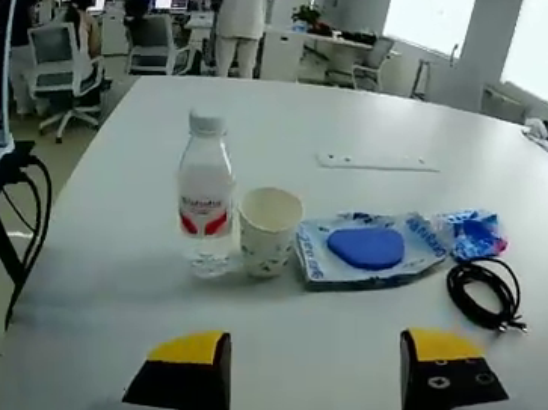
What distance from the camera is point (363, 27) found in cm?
450.8

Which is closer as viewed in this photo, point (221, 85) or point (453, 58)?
point (221, 85)

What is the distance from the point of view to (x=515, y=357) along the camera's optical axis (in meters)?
0.261

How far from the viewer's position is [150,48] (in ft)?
7.415

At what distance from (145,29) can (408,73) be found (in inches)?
118.25

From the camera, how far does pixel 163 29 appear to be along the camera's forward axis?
7.066 ft

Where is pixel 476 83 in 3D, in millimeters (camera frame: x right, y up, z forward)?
(1246, 766, 1593)

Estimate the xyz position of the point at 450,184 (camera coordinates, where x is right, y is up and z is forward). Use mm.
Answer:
(371, 42, 598)

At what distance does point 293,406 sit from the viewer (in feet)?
0.757

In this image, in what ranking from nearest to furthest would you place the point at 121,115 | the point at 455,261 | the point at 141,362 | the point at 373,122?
the point at 141,362 < the point at 455,261 < the point at 121,115 < the point at 373,122

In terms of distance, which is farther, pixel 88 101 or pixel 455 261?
pixel 88 101

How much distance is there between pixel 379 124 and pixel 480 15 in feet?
9.491

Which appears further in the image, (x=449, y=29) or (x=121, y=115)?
(x=449, y=29)

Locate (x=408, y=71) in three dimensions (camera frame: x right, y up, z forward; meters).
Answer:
(1.625, 1.661, 3.436)

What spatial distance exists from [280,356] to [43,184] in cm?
205.9

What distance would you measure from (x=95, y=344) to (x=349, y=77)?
3.413m

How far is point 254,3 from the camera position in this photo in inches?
88.96

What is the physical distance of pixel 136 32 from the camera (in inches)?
83.41

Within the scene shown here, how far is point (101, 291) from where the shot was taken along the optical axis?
0.977 ft

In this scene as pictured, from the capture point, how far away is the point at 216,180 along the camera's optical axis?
0.888 ft

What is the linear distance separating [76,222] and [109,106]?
109.42 inches

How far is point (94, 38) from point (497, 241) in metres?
2.779

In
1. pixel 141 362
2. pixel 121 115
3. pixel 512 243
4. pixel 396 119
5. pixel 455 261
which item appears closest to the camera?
pixel 141 362
